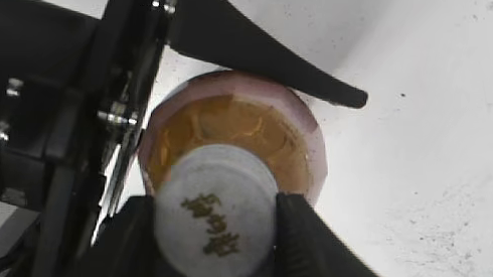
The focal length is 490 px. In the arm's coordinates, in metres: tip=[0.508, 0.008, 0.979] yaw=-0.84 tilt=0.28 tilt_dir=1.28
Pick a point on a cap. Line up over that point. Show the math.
Cap: at (214, 225)
Going straight down, the gripper lands at: (217, 234)
Gap right in the picture ≈ 0.002 m
Gap up in the picture ≈ 0.008 m
Picture right, in the arm's axes = (cos(yaw), sin(yaw)) = (cos(-0.84), sin(-0.84)) = (0.667, -0.745)
Picture up, in the arm's axes = (-sin(yaw), cos(yaw)) = (0.745, 0.667)
Move = gap right · picture right + gap up · picture up = 0.002 · (0.667, -0.745) + 0.008 · (0.745, 0.667) = (0.007, 0.004) m
Goal = tip + move = (0.508, 0.008) + (0.007, 0.004) = (0.515, 0.012) m
Length of the move = √(0.007² + 0.004²) = 0.008 m
Already lined up (within 0.02 m)? 0.008 < 0.02, so yes
